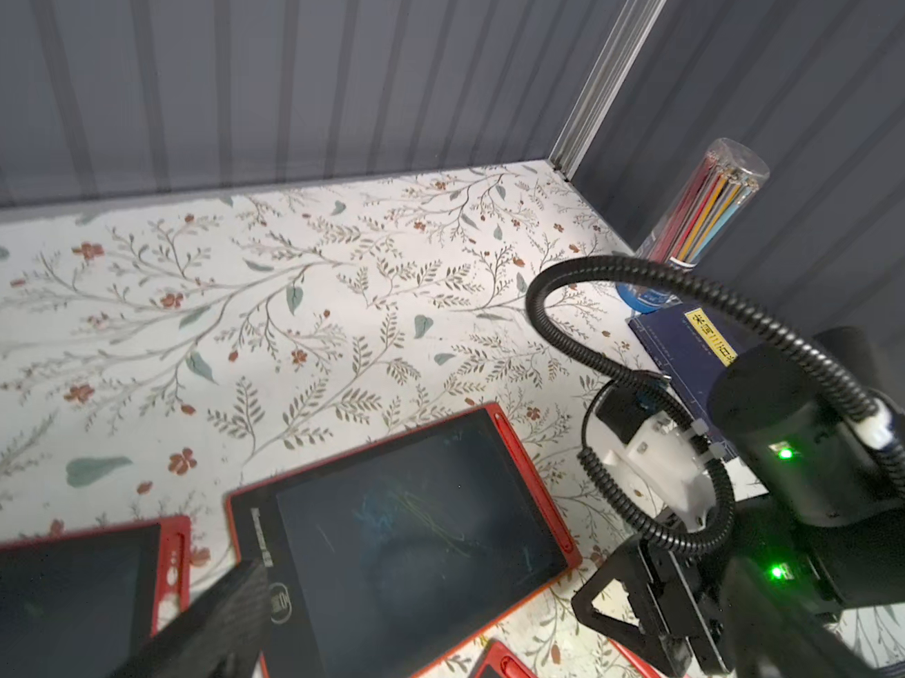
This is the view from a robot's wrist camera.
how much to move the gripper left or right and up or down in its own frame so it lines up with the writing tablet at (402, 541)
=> 62 mm left, 188 mm down
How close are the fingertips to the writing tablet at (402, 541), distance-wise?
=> Roughly 254 mm
